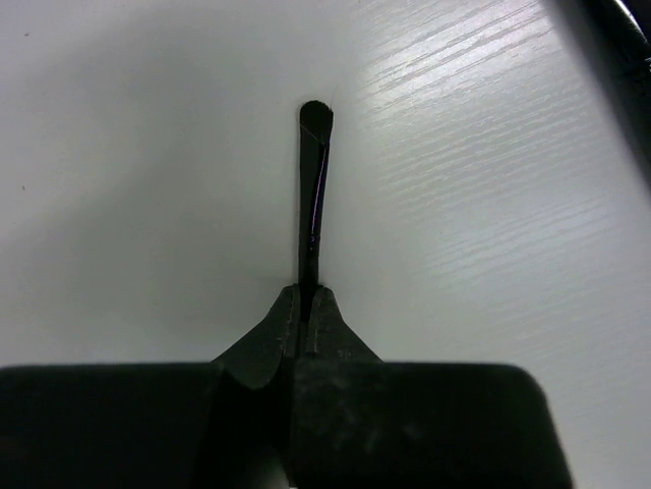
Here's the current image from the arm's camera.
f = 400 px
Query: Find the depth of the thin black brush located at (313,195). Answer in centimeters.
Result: 13 centimeters from the camera.
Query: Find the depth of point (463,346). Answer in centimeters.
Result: 16 centimeters from the camera.
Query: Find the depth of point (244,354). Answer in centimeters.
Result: 8 centimeters from the camera.
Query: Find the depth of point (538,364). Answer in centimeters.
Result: 16 centimeters from the camera.
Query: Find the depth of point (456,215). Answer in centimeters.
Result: 14 centimeters from the camera.
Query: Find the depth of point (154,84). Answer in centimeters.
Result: 12 centimeters from the camera.
